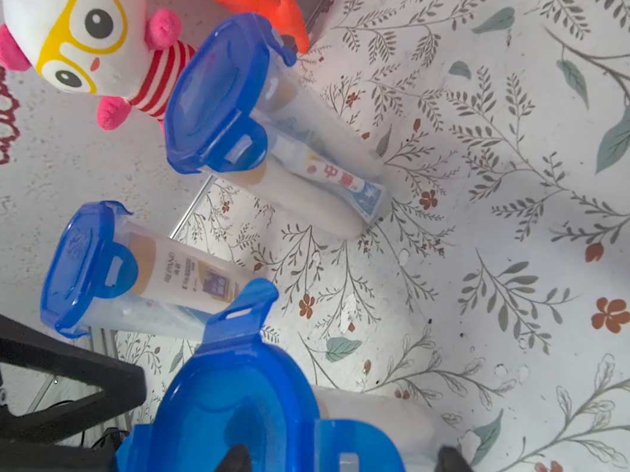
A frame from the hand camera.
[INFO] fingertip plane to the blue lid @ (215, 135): 13.6 centimetres
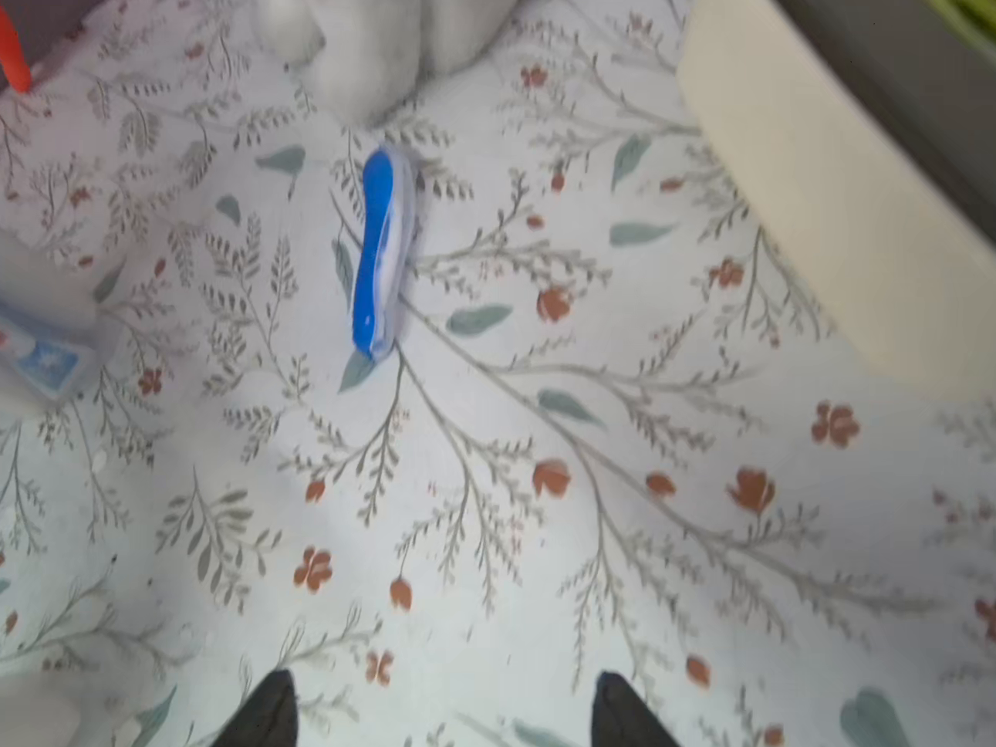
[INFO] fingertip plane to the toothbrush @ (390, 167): 21.1 centimetres
